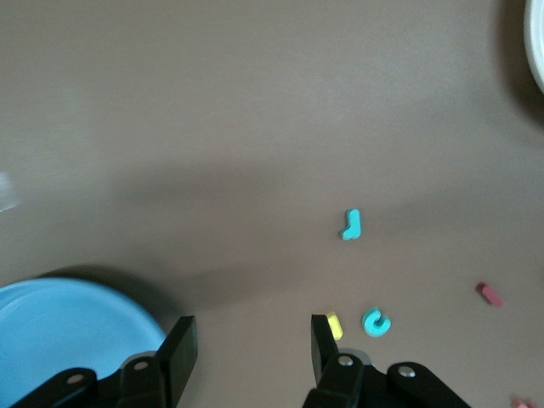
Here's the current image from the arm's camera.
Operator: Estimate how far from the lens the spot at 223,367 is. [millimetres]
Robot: 321
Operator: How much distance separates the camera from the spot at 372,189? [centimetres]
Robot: 29.3
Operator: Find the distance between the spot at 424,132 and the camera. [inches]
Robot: 11.2
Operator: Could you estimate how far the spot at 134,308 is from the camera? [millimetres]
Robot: 284
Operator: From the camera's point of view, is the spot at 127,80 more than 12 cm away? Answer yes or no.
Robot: yes
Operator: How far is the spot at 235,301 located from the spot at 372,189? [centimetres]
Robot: 16.3
